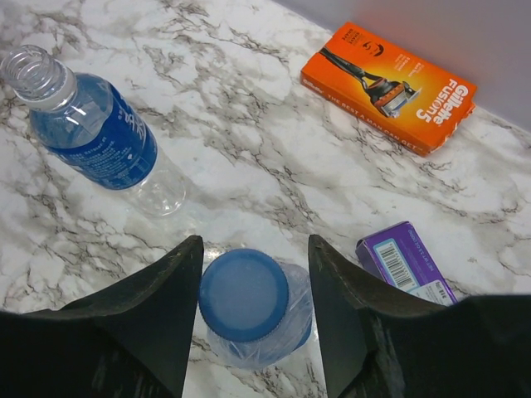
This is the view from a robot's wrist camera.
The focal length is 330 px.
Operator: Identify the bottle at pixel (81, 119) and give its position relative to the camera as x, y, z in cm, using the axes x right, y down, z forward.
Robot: [-11.5, -5.0, 19.9]
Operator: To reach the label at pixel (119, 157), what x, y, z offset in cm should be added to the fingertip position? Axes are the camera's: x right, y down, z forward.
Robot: [-10.0, -5.0, 8.1]
